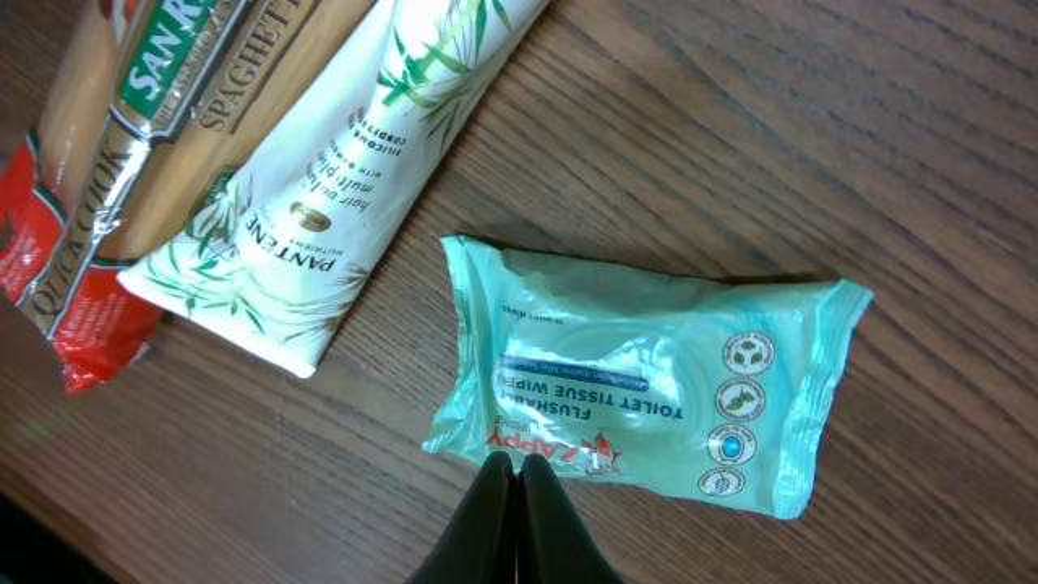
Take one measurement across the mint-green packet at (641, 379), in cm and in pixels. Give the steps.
Physical span ~ 12.0 cm
Opposite edges: (459, 359), (831, 401)
Apparent span = sqrt((831 - 459)**2 + (401 - 359)**2) = 374 px
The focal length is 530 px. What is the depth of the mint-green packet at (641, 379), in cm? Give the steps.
Depth = focal length * physical span / apparent span = 530 * 12.0 / 374 = 17.0 cm
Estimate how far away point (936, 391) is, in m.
0.17
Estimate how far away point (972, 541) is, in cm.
17.4
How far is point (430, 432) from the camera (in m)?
0.20
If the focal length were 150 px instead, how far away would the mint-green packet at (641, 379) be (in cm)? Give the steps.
Depth = focal length * physical span / apparent span = 150 * 12.0 / 374 = 4.8 cm
